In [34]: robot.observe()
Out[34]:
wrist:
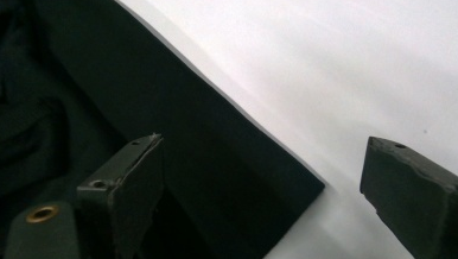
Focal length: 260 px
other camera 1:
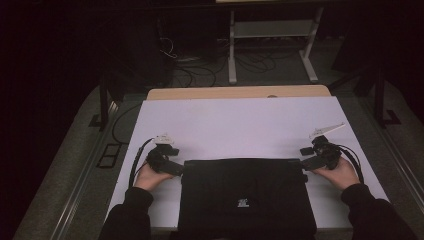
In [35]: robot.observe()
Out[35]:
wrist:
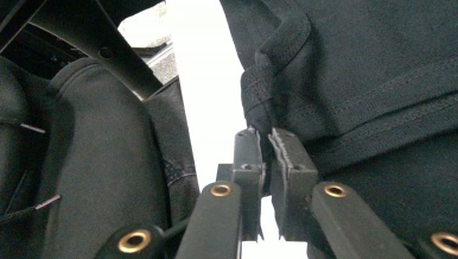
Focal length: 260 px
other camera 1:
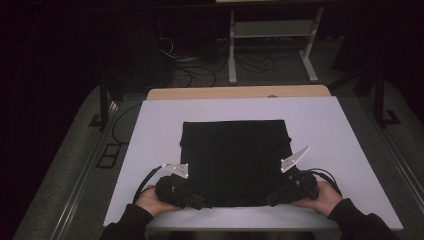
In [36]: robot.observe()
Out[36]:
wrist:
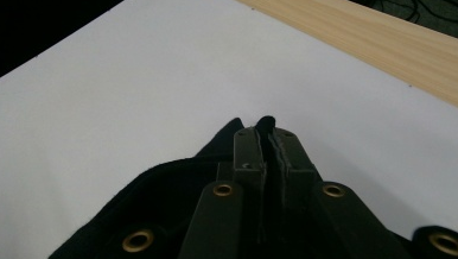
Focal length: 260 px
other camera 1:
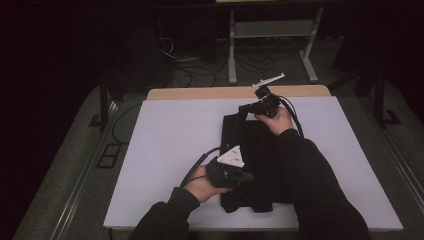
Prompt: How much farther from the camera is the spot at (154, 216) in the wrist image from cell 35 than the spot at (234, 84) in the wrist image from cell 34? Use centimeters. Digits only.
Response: 7.3

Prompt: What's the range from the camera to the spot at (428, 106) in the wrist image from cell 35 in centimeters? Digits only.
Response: 10.4

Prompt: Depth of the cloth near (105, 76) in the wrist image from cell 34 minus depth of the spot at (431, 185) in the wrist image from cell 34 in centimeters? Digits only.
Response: 11.8

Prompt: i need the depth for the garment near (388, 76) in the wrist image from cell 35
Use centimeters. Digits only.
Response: 11.8

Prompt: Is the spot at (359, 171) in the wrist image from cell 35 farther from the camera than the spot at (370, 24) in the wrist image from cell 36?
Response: no

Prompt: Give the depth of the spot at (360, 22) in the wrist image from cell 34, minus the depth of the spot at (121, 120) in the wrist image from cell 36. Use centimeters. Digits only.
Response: -13.1

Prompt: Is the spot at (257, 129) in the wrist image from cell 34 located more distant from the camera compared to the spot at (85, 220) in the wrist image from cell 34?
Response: yes

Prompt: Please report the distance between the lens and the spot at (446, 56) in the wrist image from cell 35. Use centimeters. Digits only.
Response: 10.8

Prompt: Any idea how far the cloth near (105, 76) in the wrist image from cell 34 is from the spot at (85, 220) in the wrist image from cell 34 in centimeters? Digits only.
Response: 14.0

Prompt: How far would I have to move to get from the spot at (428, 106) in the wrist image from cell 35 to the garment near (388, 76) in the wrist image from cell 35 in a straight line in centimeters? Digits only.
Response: 2.2

